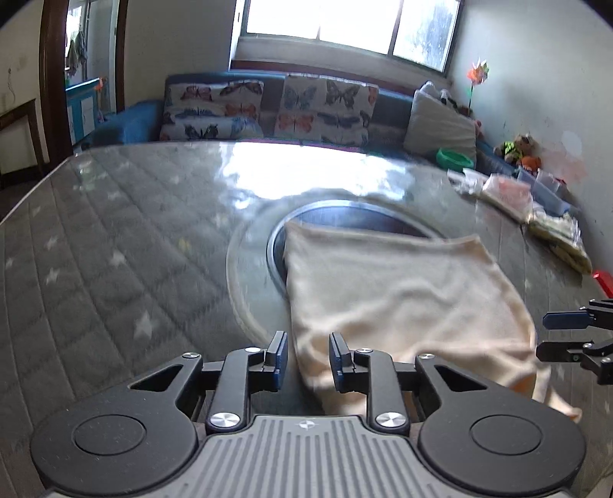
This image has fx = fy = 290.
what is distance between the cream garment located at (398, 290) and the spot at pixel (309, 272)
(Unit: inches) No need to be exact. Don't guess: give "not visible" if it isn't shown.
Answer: Around 4 in
